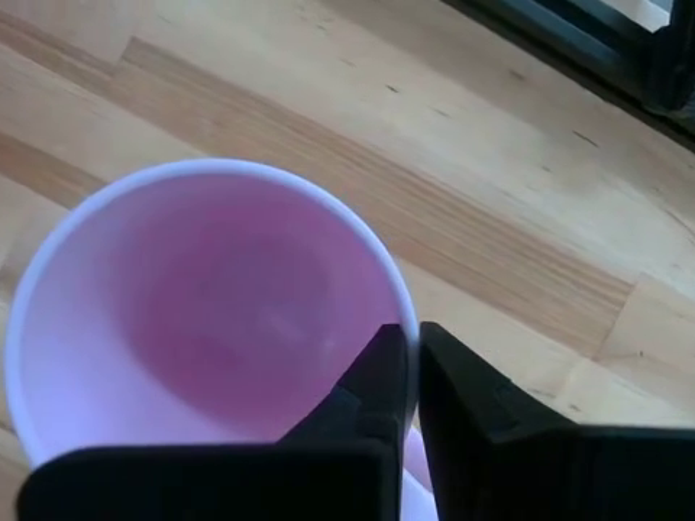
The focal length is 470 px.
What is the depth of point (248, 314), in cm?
15.4
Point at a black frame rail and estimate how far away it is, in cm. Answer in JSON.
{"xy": [647, 70], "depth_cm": 17.3}
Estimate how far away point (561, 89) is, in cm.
19.1
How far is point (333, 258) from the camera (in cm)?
15.3
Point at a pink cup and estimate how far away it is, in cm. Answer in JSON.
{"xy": [213, 288], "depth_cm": 14.4}
